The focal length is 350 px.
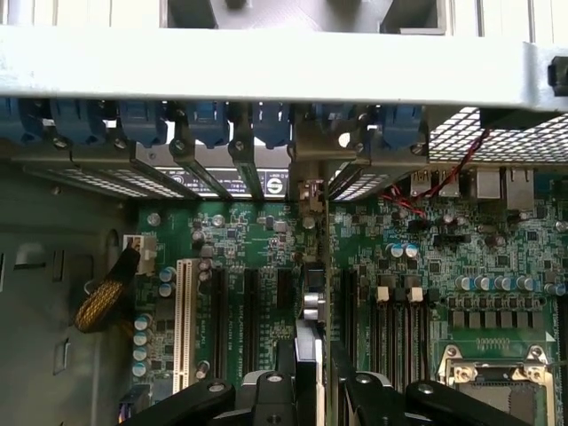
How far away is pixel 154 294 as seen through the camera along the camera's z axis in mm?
221

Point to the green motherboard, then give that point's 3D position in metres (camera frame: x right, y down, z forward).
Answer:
[240,240], at (-0.028, 0.015, 0.226)

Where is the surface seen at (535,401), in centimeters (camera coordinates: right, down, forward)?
(16.1, 11.8, 22.0)

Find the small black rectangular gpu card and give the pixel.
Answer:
(311, 297)

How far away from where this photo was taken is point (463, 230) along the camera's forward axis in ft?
0.75

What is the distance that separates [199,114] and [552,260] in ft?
0.81

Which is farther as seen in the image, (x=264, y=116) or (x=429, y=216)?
(x=429, y=216)

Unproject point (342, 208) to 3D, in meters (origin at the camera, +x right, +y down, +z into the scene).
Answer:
(0.038, -0.006, 0.230)

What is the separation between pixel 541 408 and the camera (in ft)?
0.72

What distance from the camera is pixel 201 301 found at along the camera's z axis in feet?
0.72

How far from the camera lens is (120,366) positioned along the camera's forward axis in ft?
0.69

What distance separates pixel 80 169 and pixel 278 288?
13.3 centimetres

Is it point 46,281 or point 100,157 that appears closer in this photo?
point 100,157

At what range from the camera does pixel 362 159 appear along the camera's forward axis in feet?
0.40

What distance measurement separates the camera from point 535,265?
0.749 ft

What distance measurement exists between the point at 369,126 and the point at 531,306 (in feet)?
0.63

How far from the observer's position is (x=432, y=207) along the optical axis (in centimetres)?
22.8

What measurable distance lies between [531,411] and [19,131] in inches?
11.97
